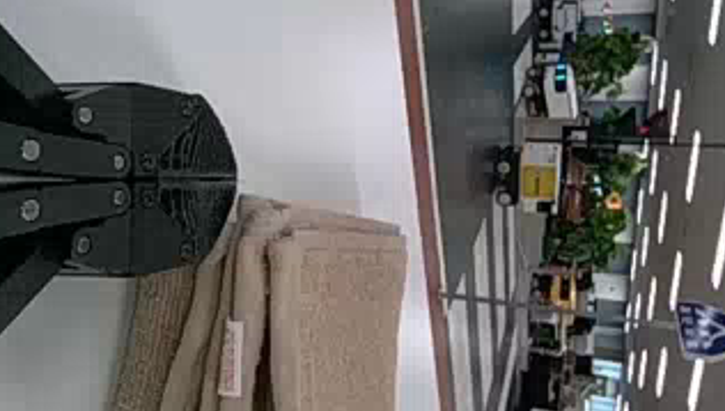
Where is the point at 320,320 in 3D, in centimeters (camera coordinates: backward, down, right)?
(-25.8, 5.8, -2.1)

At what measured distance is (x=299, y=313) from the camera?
0.770ft

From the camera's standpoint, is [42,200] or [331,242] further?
[331,242]

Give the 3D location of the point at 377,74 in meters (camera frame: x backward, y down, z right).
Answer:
(-0.399, -0.106, 0.012)

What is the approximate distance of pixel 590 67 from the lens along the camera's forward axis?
7.346m

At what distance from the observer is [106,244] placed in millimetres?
175

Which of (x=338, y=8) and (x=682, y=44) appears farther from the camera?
(x=682, y=44)

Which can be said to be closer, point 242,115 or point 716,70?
point 242,115

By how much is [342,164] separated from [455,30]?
133.75 inches

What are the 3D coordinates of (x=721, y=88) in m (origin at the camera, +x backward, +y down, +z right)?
(-5.606, -1.418, 4.364)

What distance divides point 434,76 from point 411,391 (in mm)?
2761

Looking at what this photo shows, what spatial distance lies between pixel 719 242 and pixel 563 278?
2544mm

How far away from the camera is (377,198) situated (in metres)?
0.419

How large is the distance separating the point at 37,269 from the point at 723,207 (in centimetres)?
697.3

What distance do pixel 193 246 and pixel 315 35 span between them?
0.544 ft

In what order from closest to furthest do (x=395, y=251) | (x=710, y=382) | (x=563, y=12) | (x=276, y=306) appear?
(x=276, y=306), (x=395, y=251), (x=710, y=382), (x=563, y=12)

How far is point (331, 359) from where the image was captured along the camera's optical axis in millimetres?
271

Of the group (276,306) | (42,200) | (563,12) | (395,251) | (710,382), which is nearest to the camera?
(42,200)

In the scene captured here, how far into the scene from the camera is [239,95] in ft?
0.851

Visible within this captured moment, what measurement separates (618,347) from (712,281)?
3.015 m

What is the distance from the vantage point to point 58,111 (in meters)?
0.160

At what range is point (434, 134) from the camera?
317.3 cm

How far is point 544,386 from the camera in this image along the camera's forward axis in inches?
310.33
